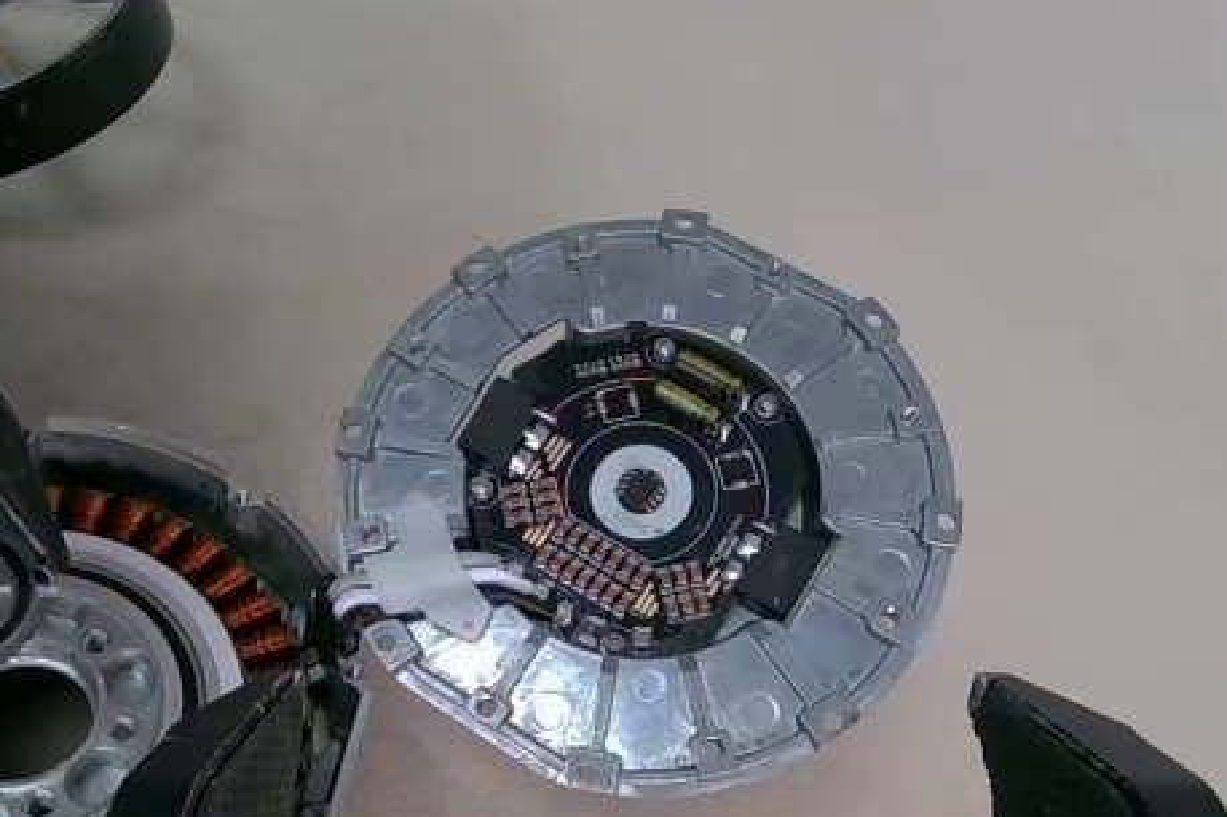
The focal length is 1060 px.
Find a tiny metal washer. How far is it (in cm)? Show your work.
Location: (692, 435)
Edges: (398, 336), (904, 664)
Size in pixels = √((904 - 398)² + (664 - 336)²) = 603 px
Actual size ≈ 8.9 cm
Distance = focal length · actual size / size in pixels = 1060 · 8.9 / 603 = 15.6 cm
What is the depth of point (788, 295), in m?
0.166
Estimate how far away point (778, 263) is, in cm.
16.6
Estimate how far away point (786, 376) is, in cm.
16.1
